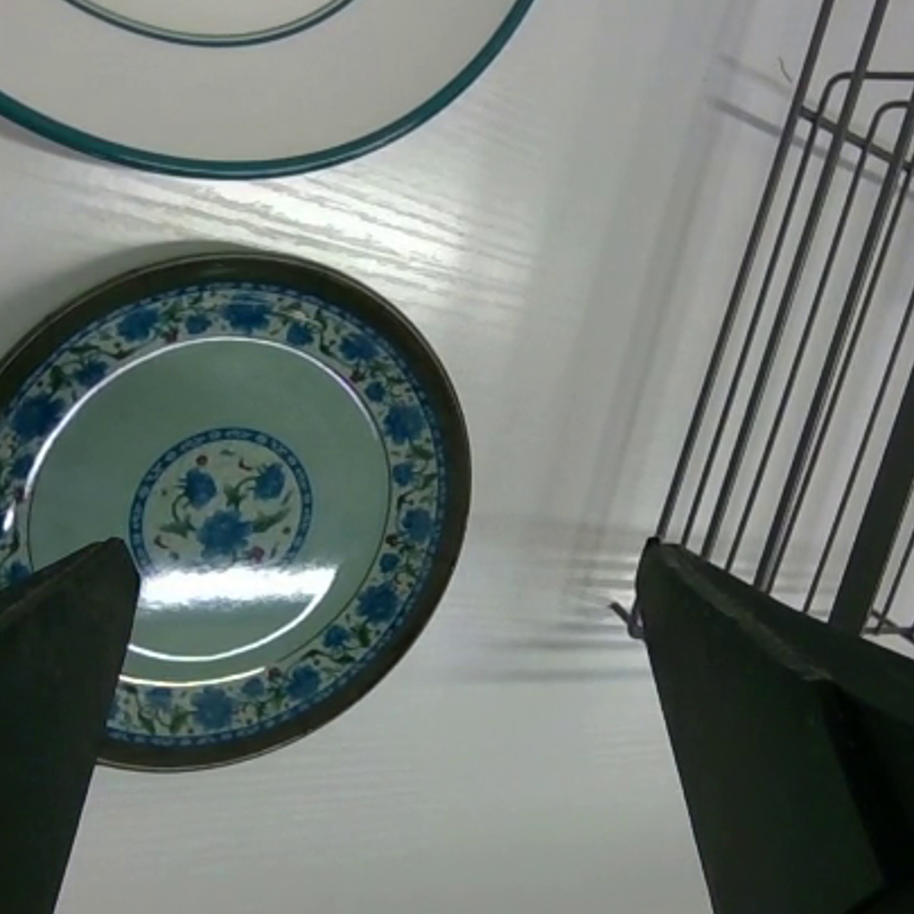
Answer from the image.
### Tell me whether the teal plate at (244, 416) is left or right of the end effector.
Left, I think.

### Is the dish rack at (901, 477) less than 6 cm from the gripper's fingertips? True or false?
false

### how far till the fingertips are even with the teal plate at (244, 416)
Still 8.5 cm.

